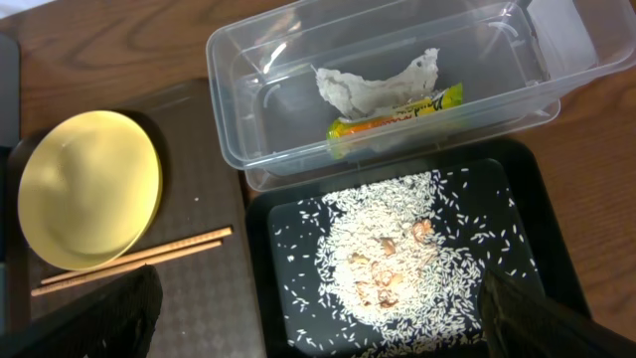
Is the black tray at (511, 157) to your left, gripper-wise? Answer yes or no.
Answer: no
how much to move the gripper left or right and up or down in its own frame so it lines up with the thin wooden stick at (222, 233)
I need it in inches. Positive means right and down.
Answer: [-4.1, 5.1]
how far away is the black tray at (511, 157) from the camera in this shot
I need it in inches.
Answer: 12.1
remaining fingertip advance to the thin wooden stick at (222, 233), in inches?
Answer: 8.8
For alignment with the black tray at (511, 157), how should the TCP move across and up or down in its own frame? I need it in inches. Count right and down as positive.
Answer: [7.4, 1.6]
